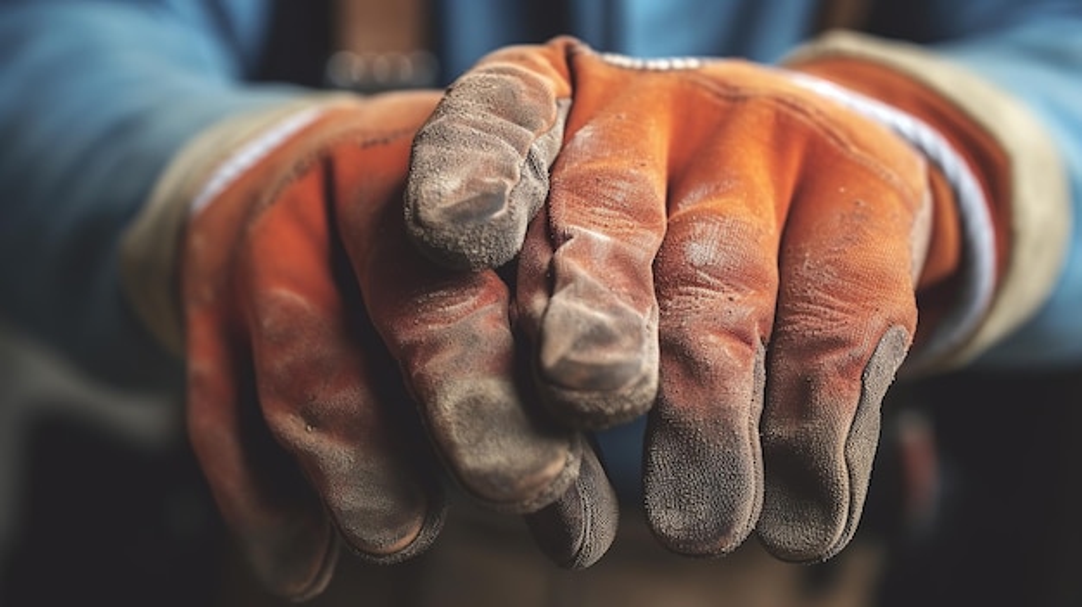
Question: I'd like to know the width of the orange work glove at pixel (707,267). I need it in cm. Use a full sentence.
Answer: The real width of the orange work glove at pixel (707,267) is roughly 10.7 cm.

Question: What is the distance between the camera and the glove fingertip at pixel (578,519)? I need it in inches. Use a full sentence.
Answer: Seen from the camera, the glove fingertip at pixel (578,519) lies at a depth of 17.3 in.

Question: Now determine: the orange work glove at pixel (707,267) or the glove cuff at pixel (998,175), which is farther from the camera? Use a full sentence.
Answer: In terms of distance to the camera, between the orange work glove at pixel (707,267) and the glove cuff at pixel (998,175) the larger belongs to the glove cuff.

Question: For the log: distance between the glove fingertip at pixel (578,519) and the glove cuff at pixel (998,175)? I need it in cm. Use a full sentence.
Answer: Going straight from the glove fingertip at pixel (578,519) to the glove cuff at pixel (998,175) covers 19.7 cm.

